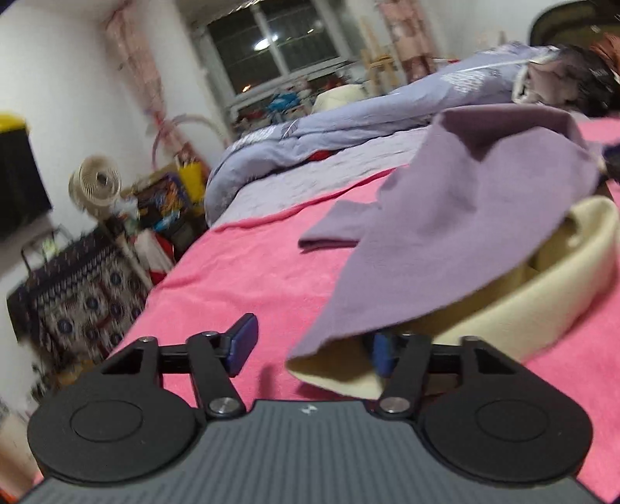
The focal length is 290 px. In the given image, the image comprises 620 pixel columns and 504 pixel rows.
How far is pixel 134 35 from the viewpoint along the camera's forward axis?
1600 mm

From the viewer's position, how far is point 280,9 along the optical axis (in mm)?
2373

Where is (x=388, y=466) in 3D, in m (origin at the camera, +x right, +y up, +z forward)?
(0.015, -0.041, 0.044)

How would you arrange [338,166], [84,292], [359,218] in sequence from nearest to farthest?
[359,218], [338,166], [84,292]

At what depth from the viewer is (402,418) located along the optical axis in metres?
0.06

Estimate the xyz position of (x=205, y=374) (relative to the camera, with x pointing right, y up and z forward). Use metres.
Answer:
(-0.031, -0.035, 0.076)

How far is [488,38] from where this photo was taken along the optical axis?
1435 mm

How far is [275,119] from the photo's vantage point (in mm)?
2748

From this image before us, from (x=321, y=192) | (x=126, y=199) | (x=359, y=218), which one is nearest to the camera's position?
(x=359, y=218)

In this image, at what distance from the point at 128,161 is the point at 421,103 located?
2.15 m

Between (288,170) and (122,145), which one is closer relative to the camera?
(288,170)

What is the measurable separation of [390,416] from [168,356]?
77 millimetres

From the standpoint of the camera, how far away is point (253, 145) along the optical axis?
1000 millimetres

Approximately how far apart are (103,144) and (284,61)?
2069 millimetres

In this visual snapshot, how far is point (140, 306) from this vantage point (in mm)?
1283

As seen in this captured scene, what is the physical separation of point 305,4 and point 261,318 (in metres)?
3.57

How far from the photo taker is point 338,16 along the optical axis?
2311 millimetres

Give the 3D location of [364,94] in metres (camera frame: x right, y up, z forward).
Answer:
(0.348, 1.056, 1.693)

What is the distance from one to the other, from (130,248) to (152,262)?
0.19 metres

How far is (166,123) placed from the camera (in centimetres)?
207.3

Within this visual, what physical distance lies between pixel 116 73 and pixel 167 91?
61.9cm

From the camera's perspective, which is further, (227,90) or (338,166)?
(227,90)

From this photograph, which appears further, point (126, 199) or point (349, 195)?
point (126, 199)
